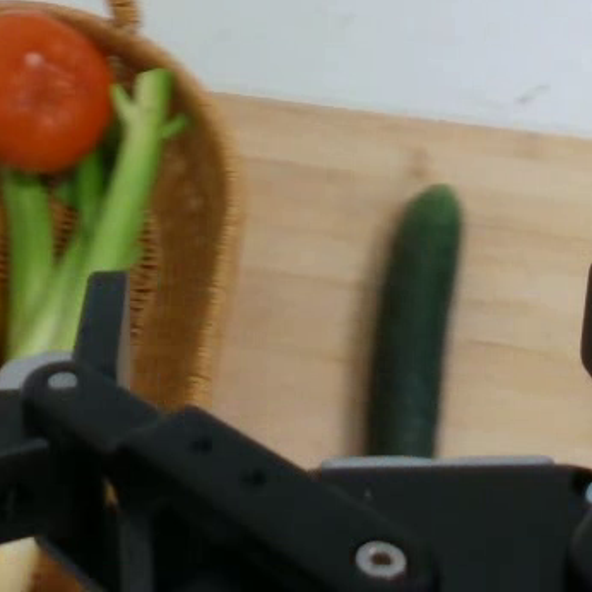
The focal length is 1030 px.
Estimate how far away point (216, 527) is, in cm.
10.5
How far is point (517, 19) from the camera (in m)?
0.696
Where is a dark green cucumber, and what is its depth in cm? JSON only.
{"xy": [418, 284], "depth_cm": 53.0}
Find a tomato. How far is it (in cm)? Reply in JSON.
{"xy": [31, 82], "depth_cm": 53.4}
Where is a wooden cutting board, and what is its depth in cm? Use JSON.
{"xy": [555, 206], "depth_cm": 59.5}
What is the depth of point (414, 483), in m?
0.115
